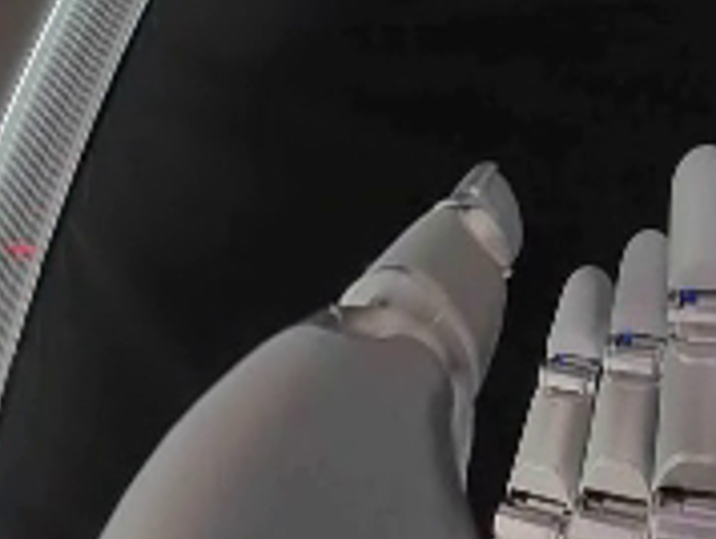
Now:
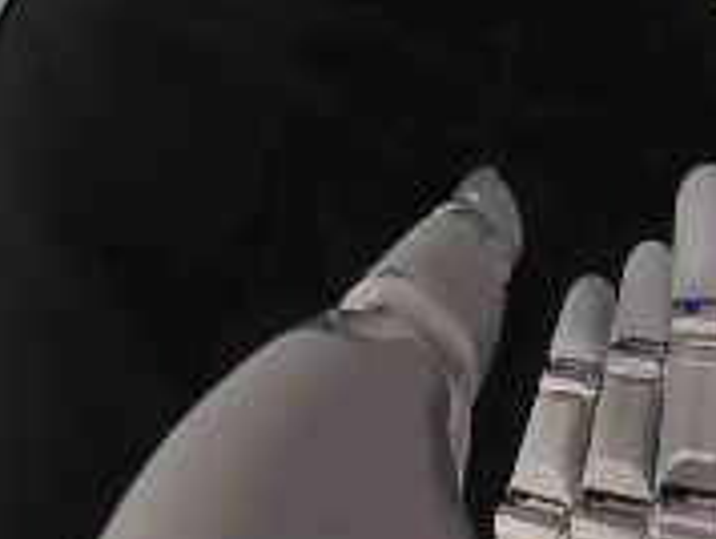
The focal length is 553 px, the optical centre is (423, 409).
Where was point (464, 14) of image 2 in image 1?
[560, 61]
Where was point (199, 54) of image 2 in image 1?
[295, 137]
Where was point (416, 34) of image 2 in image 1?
[513, 89]
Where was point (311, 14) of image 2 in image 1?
[404, 82]
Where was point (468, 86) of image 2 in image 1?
[574, 136]
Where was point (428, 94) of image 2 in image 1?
[533, 150]
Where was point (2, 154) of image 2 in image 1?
[107, 254]
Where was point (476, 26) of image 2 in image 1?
[574, 71]
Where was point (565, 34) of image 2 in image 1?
[665, 66]
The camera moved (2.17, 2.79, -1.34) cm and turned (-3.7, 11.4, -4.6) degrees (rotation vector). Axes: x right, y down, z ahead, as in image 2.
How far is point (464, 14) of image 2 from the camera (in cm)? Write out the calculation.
In image 1: (560, 61)
Lens distortion: too large to triangulate
Depth: about 63.9 cm
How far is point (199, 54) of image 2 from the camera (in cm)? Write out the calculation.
In image 1: (295, 137)
Lens distortion: too large to triangulate
Depth: about 71.9 cm
